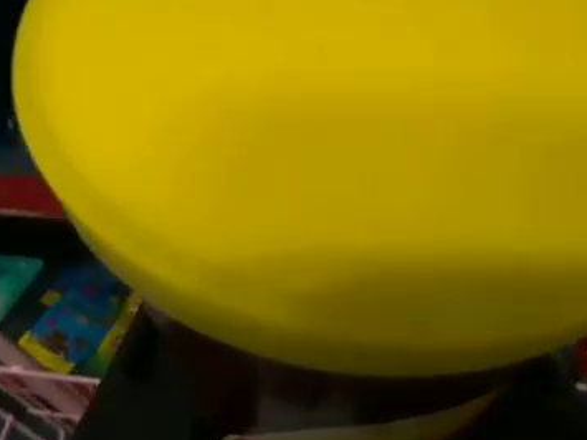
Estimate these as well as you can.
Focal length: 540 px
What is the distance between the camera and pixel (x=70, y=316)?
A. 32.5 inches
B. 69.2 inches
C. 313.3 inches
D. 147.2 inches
A
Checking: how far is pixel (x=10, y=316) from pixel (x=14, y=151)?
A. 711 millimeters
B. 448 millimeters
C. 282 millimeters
B
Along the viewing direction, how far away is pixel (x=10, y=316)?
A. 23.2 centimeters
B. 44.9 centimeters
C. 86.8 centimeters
C
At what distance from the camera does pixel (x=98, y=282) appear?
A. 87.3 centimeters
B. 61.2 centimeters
A
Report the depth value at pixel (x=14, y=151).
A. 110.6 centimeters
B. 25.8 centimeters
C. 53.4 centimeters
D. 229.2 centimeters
C
